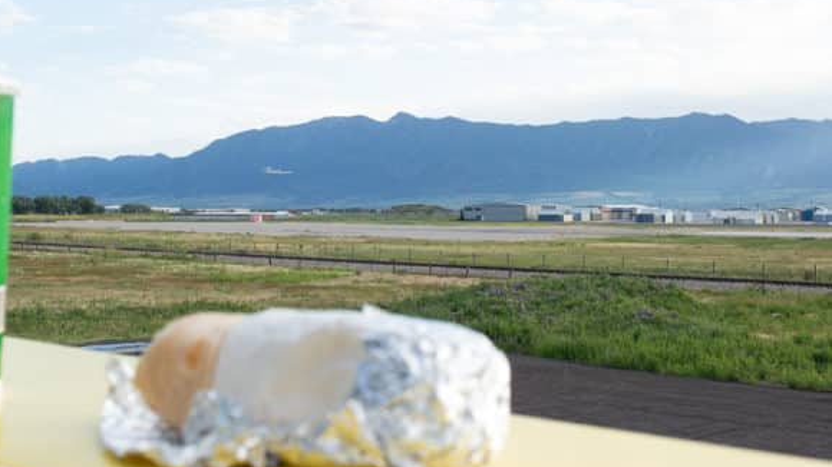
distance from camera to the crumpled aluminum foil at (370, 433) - 92 cm
